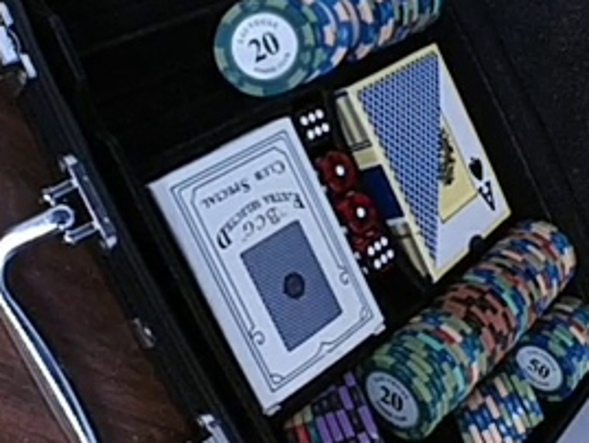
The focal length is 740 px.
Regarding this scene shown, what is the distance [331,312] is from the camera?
27.6cm

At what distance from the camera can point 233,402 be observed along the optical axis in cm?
23.5

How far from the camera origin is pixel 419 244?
1.020ft

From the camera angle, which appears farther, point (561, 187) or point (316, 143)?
point (561, 187)

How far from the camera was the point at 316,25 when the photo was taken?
28.7cm

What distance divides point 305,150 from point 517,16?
0.425 ft

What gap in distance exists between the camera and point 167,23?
0.264 metres

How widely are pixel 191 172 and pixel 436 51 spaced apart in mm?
144

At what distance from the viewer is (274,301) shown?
26.2 centimetres

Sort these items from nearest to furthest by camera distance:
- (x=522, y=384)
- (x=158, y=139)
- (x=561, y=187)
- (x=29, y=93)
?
(x=29, y=93), (x=158, y=139), (x=522, y=384), (x=561, y=187)

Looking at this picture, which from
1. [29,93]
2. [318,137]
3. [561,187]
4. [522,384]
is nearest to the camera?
[29,93]

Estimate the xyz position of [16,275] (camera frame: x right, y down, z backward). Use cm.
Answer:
(-9.3, 2.0, -23.8)

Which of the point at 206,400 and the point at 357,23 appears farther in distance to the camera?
the point at 357,23

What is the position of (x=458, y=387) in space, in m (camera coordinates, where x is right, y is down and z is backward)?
(0.064, 0.066, -0.283)

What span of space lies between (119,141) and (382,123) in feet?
0.374

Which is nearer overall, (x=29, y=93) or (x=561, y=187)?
(x=29, y=93)

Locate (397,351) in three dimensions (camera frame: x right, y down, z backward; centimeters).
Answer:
(3.9, 5.0, -28.2)

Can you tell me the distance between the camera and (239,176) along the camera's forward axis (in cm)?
26.1

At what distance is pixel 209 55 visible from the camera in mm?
285

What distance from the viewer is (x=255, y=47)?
285 millimetres

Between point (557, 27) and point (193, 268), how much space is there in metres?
0.201

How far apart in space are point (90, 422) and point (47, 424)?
0.049 feet
